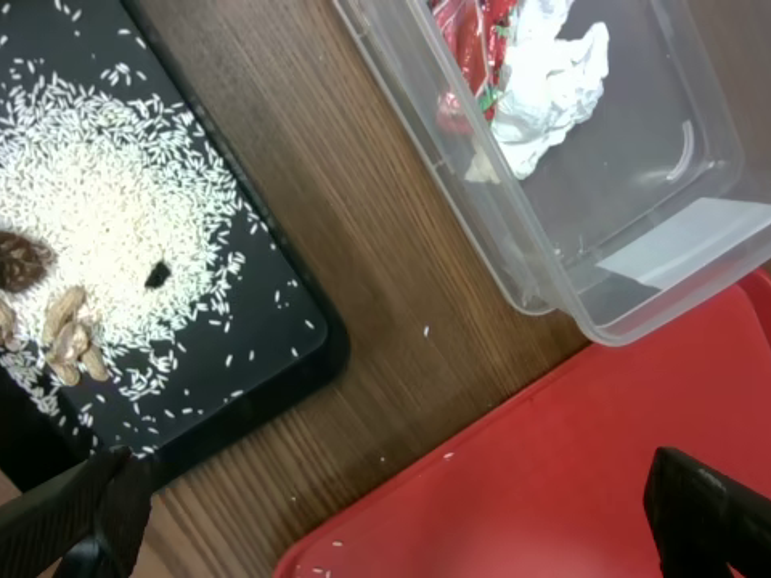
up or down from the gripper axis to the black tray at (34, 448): Down.
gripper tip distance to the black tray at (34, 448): 11.5 in.
